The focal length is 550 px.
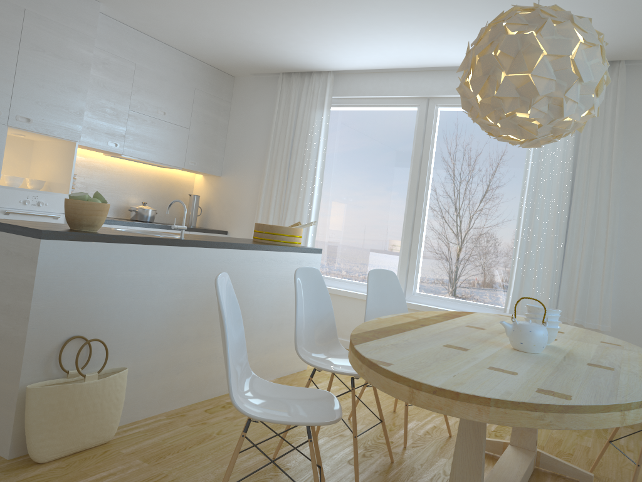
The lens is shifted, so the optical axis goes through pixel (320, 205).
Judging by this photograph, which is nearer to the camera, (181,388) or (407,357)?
(407,357)

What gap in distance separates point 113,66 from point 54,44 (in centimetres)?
73

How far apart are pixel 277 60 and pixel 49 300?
3.70 m

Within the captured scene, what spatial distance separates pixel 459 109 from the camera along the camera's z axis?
201 inches

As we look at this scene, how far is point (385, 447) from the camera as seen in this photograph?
2.93m

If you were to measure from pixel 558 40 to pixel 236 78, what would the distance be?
4.61 meters

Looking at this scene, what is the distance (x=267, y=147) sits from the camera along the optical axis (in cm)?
595

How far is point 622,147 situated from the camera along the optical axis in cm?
429

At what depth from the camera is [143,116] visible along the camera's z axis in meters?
5.26

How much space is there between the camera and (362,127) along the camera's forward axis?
18.3 feet

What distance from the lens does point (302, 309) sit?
9.06ft

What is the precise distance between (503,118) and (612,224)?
246cm

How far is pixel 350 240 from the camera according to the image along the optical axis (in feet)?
18.1

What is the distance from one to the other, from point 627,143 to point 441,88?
1.62 metres

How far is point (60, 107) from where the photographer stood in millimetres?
4298

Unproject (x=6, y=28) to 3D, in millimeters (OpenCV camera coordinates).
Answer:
(-2203, -1241, 3887)

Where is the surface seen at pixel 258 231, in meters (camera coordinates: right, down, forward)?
(-0.47, 0.19, 4.19)

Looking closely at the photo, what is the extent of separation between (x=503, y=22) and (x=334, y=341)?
1.76 metres

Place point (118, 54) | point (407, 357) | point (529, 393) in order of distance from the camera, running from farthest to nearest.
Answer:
point (118, 54) → point (407, 357) → point (529, 393)

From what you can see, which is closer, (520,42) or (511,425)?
(511,425)

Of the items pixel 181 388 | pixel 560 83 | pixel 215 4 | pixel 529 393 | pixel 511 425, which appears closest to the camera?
pixel 511 425

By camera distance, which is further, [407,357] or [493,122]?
[493,122]

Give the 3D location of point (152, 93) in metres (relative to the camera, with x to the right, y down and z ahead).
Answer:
(-1.62, -1.08, 5.33)
